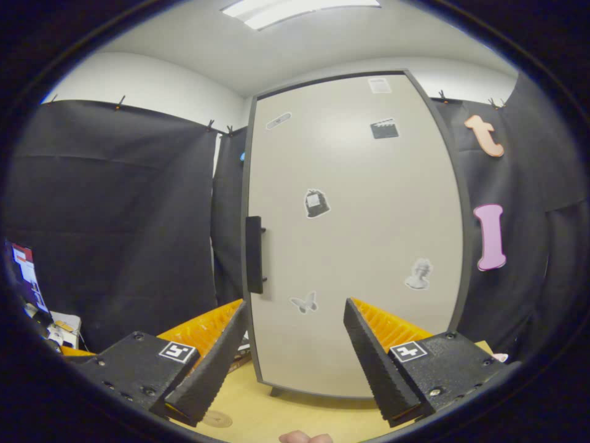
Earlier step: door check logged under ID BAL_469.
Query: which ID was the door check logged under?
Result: The door check was logged under BAL_469.
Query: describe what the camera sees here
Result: A two-jaw gripper with black and yellow-orange fingers faces a pale door with a dark frame, a black handle and several stickers, with black curtains on both sides.
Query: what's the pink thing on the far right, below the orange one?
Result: It's a pink cutout shaped like a capital letter I.
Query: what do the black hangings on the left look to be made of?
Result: Dark fabric
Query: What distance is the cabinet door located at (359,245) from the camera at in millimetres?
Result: approximately 270 millimeters
